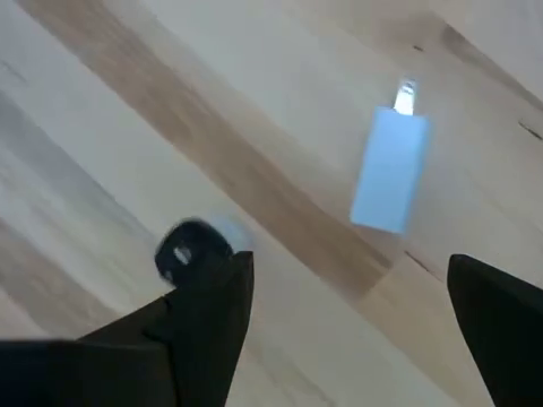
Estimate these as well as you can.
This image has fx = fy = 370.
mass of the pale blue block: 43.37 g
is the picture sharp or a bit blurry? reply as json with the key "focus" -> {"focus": "a bit blurry"}
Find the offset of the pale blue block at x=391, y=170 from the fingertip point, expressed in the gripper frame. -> 0.019 m right, 0.017 m up and 0.047 m forward to get there.
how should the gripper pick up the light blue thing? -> line the fingers up with its two long sides and squeeze gently around the middle.
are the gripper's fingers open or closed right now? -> open, spread apart
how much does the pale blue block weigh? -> the pale blue block weighs 43.37 g.
